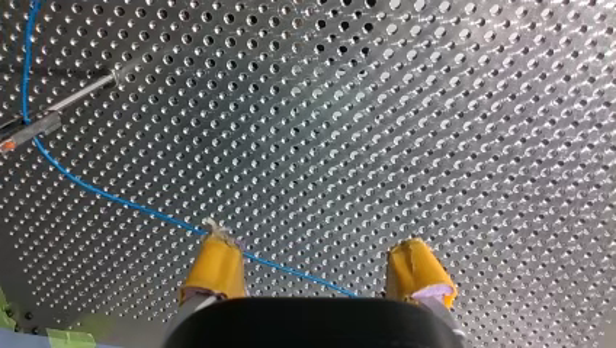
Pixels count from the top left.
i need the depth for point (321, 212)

46.0 cm

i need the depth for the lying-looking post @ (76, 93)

36.5 cm

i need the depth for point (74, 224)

51.0 cm

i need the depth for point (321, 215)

46.0 cm

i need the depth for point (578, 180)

40.4 cm

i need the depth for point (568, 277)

45.8 cm

